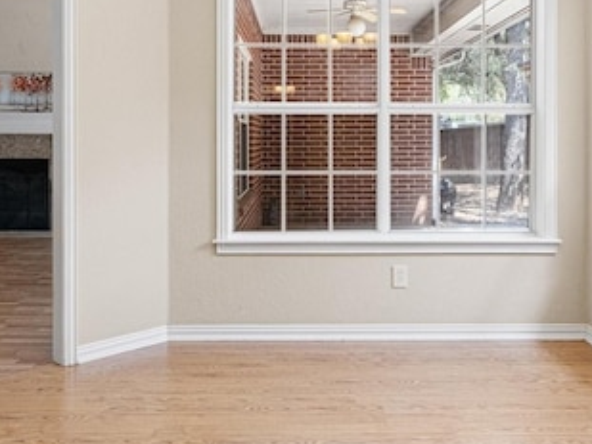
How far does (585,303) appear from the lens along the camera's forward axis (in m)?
3.77

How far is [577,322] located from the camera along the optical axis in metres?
3.79

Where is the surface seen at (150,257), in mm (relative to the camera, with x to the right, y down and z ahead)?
(-842, 189, 3666)

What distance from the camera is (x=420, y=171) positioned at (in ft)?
12.5

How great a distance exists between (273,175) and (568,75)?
1869 millimetres

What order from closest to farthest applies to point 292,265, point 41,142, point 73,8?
point 73,8
point 292,265
point 41,142

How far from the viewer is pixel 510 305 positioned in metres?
3.78

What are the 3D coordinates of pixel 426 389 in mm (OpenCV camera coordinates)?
(624, 781, 3082)

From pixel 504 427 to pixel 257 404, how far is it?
1.06 meters

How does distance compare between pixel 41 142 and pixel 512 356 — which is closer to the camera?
pixel 512 356

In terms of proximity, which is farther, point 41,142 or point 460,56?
point 41,142

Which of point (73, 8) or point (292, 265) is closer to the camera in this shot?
point (73, 8)

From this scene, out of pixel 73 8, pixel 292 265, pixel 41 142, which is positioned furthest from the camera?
pixel 41 142

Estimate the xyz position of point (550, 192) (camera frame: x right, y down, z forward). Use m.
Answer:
(1.52, -0.19, 3.66)

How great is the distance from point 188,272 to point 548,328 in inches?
85.5

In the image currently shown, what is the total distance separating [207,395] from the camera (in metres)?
3.04

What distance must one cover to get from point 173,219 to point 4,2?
5.41 m

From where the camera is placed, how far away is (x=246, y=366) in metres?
3.40

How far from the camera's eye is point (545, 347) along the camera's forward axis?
12.0 ft

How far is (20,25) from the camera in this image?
24.4 ft

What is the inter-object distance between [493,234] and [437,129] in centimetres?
72

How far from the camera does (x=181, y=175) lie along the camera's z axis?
367cm

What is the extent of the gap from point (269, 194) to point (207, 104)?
684 millimetres
